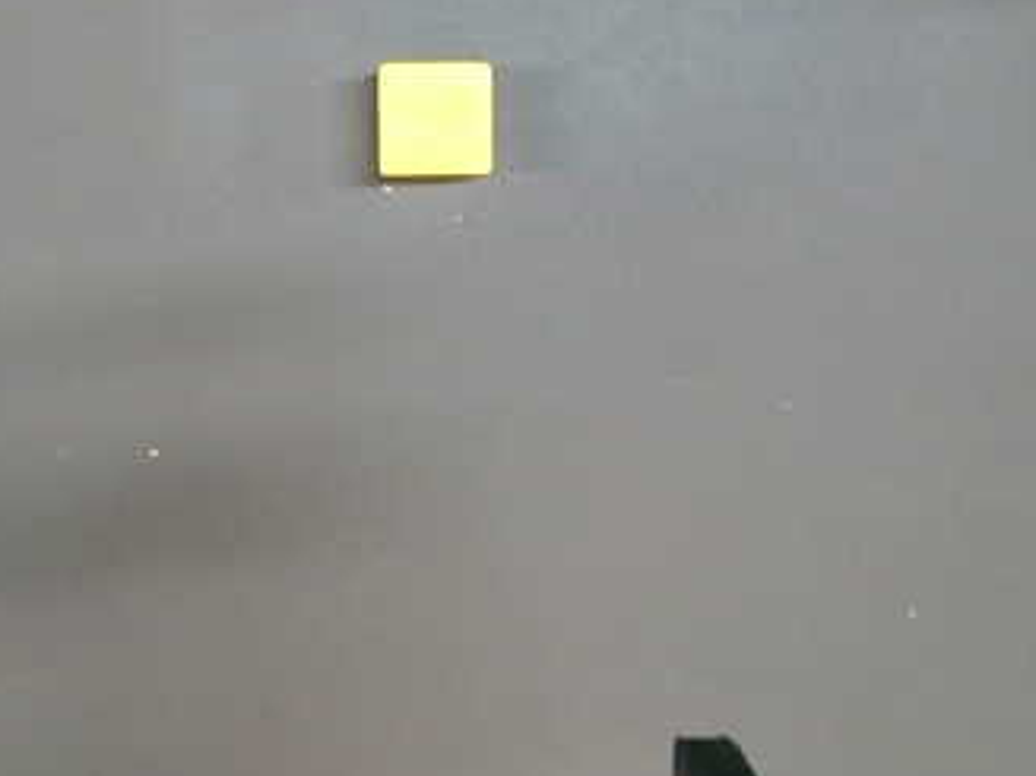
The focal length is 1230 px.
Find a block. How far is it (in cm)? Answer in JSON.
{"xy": [432, 121], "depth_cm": 53.9}
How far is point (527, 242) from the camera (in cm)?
59.1
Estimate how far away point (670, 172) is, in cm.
58.7
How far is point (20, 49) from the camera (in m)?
0.575
